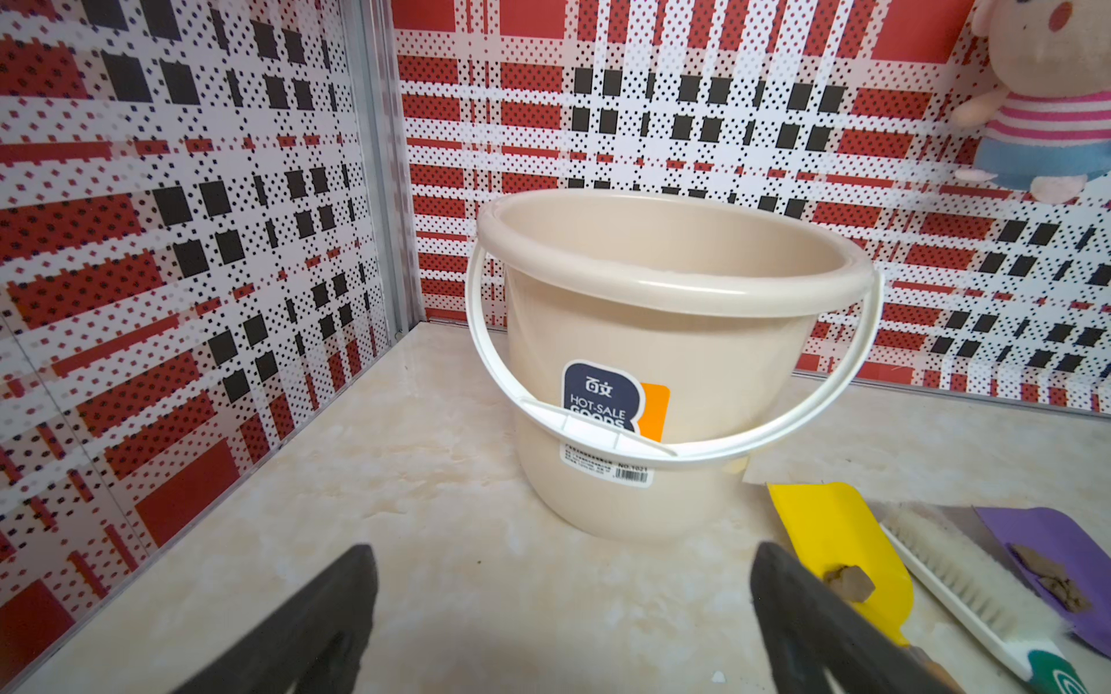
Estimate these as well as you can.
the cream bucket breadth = 7.2 inches
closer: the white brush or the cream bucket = the cream bucket
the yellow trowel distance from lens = 10.3 inches
